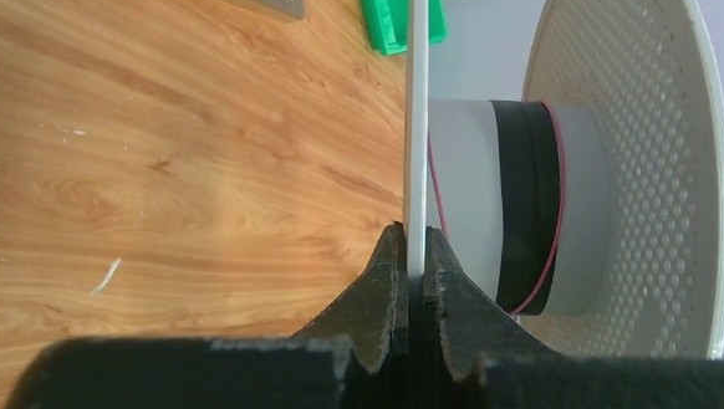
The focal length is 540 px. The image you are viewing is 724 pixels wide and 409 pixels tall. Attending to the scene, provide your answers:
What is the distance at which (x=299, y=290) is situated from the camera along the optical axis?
2.064ft

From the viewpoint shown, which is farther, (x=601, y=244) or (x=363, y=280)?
(x=601, y=244)

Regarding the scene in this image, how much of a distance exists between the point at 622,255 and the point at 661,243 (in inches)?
0.80

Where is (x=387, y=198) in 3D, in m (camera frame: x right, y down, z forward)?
(0.042, -0.011, 0.857)

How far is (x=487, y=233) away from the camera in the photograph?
16.4 centimetres

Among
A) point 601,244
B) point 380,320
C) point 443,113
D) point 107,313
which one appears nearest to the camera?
point 380,320

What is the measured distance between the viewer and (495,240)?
0.537 feet

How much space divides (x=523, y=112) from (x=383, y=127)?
0.693m

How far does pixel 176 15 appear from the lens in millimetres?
488

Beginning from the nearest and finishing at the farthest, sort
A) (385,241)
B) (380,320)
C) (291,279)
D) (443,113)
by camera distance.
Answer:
(380,320) → (385,241) → (443,113) → (291,279)

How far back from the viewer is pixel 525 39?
94.1 centimetres

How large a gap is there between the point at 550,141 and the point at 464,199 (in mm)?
35

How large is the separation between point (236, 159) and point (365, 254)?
0.285 meters

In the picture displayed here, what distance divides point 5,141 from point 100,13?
12.4 centimetres

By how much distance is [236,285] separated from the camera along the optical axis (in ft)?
1.770

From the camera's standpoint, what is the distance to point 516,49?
946 millimetres

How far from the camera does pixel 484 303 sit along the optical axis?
0.301ft

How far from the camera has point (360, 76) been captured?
2.625 feet

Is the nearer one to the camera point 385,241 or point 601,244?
point 385,241

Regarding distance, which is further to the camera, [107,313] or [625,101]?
[107,313]

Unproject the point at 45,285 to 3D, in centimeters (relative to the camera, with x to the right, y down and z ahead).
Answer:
(-20.6, 5.2, 37.8)

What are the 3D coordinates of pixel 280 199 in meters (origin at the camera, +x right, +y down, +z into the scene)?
(-0.088, -0.006, 0.610)

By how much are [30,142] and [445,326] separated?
376mm
